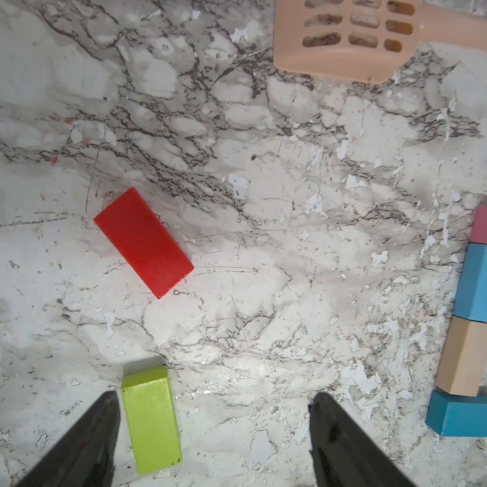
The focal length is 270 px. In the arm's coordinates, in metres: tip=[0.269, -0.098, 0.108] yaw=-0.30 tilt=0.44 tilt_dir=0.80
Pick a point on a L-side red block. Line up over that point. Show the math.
L-side red block: pixel (129, 224)
Going straight down, the gripper lands at: (183, 312)
Error right in the picture ≈ -0.034 m
Error up in the picture ≈ 0.058 m
Picture right, in the arm's axes = (cos(yaw), sin(yaw)) = (cos(-0.30), sin(-0.30)) = (0.955, -0.296)
Picture up, in the arm's axes = (-sin(yaw), cos(yaw)) = (0.296, 0.955)
Move = error right × picture right + error up × picture up = -0.034 × (0.955, -0.296) + 0.058 × (0.296, 0.955) = (-0.015, 0.065) m
Goal = tip + move = (0.269, -0.098) + (-0.015, 0.065) = (0.254, -0.033) m
Length of the move = √((-0.015)² + 0.065²) = 0.067 m
Lined up already (within 0.02 m)? 0.067 ≥ 0.02, so no
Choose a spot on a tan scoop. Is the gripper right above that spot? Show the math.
Tan scoop: pixel (351, 39)
Going straight down, the gripper lands at: (183, 312)
Error right in the picture ≈ 0.106 m
Error up in the picture ≈ 0.168 m
Picture right, in the arm's axes = (cos(yaw), sin(yaw)) = (cos(-0.30), sin(-0.30)) = (0.955, -0.296)
Picture up, in the arm's axes = (-sin(yaw), cos(yaw)) = (0.296, 0.955)
Move = error right × picture right + error up × picture up = 0.106 × (0.955, -0.296) + 0.168 × (0.296, 0.955) = (0.151, 0.129) m
Goal = tip + move = (0.269, -0.098) + (0.151, 0.129) = (0.420, 0.031) m
Length of the move = √(0.151² + 0.129²) = 0.199 m
Lined up (within 0.02 m)? 0.199 ≥ 0.02, so no
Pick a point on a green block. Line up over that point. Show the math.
Green block: pixel (145, 388)
Going straight down, the gripper lands at: (183, 312)
Error right in the picture ≈ -0.026 m
Error up in the picture ≈ -0.041 m
Picture right, in the arm's axes = (cos(yaw), sin(yaw)) = (cos(-0.30), sin(-0.30)) = (0.955, -0.296)
Picture up, in the arm's axes = (-sin(yaw), cos(yaw)) = (0.296, 0.955)
Move = error right × picture right + error up × picture up = -0.026 × (0.955, -0.296) + (-0.041) × (0.296, 0.955) = (-0.037, -0.031) m
Goal = tip + move = (0.269, -0.098) + (-0.037, -0.031) = (0.232, -0.129) m
Length of the move = √((-0.037)² + (-0.031)²) = 0.048 m
Lined up already (within 0.02 m)? 0.048 ≥ 0.02, so no
